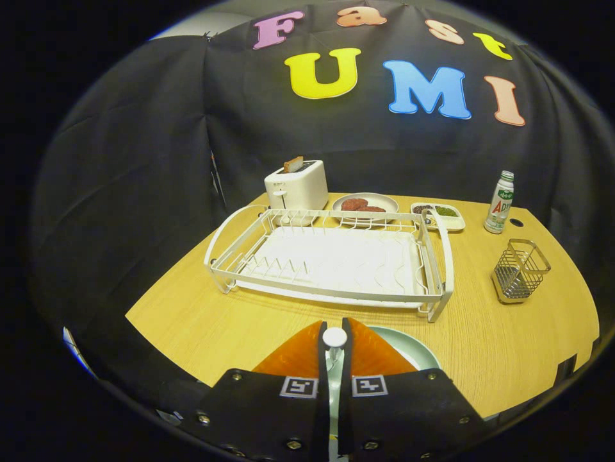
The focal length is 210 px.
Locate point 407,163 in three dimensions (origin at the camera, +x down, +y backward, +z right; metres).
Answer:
(-0.311, -0.724, 0.385)

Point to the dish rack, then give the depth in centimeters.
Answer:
(333, 260), 42.5 centimeters

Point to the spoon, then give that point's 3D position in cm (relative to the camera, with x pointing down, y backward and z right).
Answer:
[334,339], at (7.1, -10.6, 1.4)

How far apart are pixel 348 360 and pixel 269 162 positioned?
35.71 inches

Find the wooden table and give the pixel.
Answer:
(500, 346)

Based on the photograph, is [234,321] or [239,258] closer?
[234,321]

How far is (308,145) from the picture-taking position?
2.593ft

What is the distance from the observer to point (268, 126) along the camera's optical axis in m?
0.783

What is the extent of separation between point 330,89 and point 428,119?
0.410m

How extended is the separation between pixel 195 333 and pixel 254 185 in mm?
791

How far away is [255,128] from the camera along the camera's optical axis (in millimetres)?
799

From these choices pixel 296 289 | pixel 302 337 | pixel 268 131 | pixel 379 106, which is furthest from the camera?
pixel 268 131

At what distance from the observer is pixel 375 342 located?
9.8cm

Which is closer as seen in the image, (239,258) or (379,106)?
(239,258)

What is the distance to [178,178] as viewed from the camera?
2.481 feet

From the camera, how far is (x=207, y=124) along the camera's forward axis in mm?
831

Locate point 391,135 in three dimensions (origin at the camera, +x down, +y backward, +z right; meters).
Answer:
(-0.431, -0.686, 0.306)

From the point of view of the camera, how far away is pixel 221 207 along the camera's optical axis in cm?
102.4

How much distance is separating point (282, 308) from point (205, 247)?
0.381 meters

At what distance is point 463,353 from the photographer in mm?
175

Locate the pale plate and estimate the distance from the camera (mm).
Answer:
(410, 346), 203 mm
